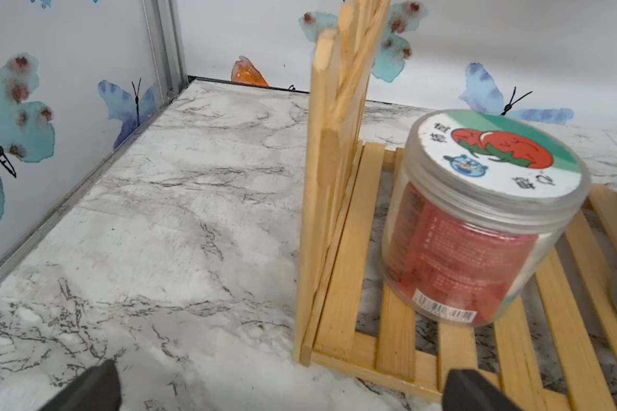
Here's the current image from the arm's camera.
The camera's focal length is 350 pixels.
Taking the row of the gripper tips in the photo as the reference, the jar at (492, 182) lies above it.
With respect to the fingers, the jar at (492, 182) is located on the right.
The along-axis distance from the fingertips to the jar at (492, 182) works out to 76 mm.
